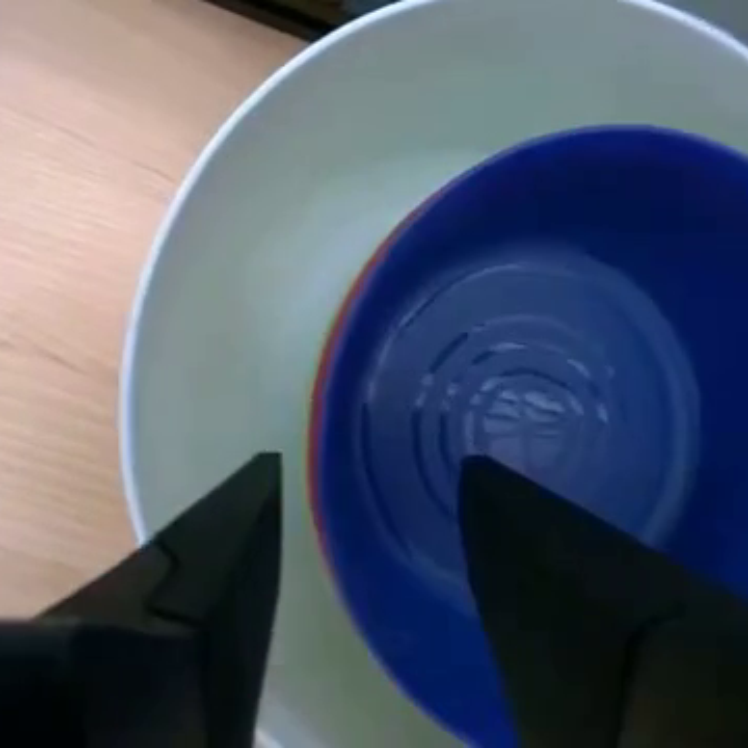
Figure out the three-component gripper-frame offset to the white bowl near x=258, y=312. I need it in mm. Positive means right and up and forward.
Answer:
[-23, 16, 46]
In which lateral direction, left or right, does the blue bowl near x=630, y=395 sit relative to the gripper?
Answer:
right
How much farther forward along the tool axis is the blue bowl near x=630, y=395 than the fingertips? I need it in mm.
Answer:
49
